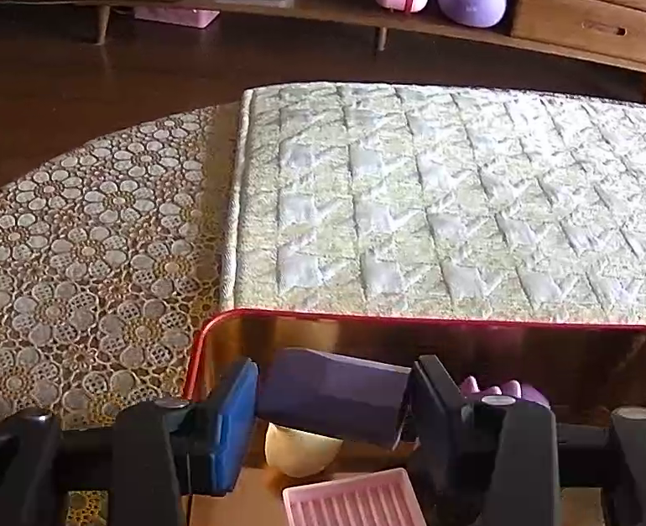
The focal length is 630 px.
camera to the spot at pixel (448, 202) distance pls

37.5 centimeters

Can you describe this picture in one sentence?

Black gripper arms hold a dark purple block over a red-rimmed container with a few small objects in it, with a pale quilted mat and a flower-patterned covering on the floor beyond.

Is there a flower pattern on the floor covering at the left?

Yes, the covering on the left has a flower pattern.

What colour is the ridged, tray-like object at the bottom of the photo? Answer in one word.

Pink

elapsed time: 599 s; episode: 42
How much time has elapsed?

599 seconds

